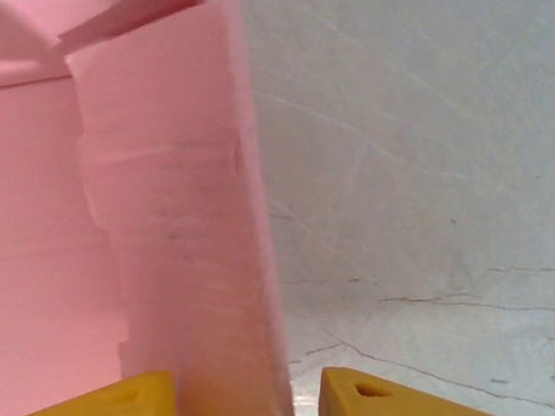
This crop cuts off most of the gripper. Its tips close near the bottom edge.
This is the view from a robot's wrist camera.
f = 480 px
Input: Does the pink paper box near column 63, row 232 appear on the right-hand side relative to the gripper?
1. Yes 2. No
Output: 2. No
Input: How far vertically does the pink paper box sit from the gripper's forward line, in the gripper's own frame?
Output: up 1.5cm
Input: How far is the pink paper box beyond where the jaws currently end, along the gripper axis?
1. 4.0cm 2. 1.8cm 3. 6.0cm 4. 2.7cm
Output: 1. 4.0cm
